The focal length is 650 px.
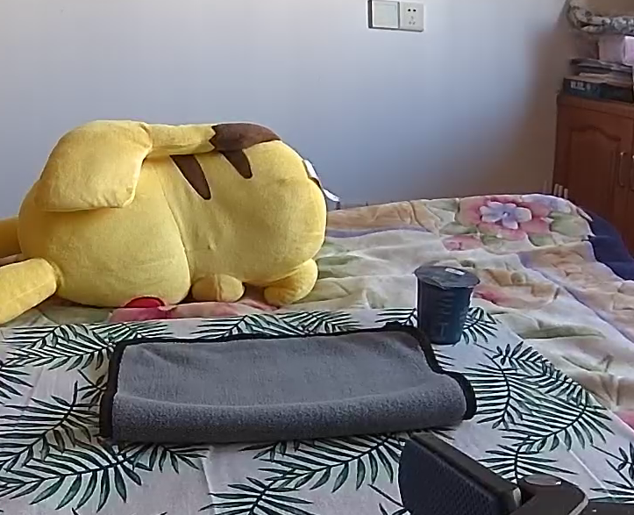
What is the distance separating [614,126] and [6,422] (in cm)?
174.5

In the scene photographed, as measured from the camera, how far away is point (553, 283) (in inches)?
34.94

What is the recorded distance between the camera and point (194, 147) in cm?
76.7

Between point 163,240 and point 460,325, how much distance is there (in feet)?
1.122

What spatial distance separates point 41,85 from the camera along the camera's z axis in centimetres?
156.5

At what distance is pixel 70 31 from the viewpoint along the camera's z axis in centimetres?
154.6

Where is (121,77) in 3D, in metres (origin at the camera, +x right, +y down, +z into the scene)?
(-0.500, -0.479, 1.618)

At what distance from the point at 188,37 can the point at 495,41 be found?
911 millimetres

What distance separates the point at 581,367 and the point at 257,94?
127.8 centimetres

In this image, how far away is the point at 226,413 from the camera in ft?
1.501

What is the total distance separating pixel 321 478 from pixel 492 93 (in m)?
1.701

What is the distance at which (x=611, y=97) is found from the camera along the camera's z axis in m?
1.737

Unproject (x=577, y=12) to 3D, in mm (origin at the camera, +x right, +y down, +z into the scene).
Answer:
(844, -758, 1840)

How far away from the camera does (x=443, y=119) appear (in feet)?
6.182

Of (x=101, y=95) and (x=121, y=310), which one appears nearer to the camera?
(x=121, y=310)

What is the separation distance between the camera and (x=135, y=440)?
433mm

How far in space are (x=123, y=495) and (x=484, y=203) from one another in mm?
928

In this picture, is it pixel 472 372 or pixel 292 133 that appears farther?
pixel 292 133

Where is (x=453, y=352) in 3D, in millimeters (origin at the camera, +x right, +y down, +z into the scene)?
(136, 91, 630)

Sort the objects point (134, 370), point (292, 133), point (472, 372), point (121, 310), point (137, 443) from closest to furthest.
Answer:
point (137, 443), point (134, 370), point (472, 372), point (121, 310), point (292, 133)

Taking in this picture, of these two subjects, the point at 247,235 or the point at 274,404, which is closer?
the point at 274,404

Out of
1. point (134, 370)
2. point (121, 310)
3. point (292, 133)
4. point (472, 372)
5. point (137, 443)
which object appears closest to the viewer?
point (137, 443)

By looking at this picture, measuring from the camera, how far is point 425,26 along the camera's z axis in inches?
70.67
